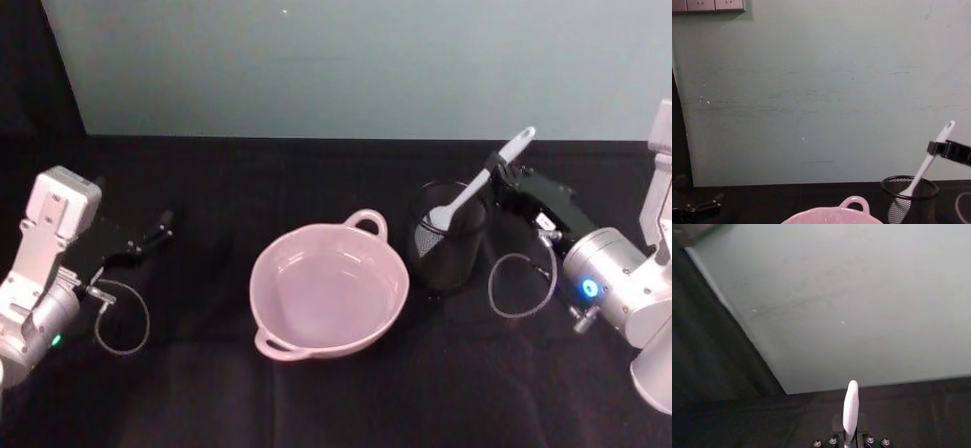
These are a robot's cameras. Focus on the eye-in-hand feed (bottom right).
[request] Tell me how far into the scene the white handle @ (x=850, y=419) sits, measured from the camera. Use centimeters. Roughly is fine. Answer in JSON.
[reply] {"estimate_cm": 14}
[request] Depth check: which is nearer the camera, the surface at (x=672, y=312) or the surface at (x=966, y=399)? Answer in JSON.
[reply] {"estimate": "surface at (x=966, y=399)"}
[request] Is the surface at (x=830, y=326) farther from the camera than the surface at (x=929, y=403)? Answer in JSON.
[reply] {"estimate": true}
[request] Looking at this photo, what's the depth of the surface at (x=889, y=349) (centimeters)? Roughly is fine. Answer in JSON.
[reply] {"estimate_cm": 76}
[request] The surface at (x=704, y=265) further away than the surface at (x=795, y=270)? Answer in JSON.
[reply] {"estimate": true}
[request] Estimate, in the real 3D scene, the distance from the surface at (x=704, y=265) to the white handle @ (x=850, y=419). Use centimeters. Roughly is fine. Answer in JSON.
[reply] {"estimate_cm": 90}
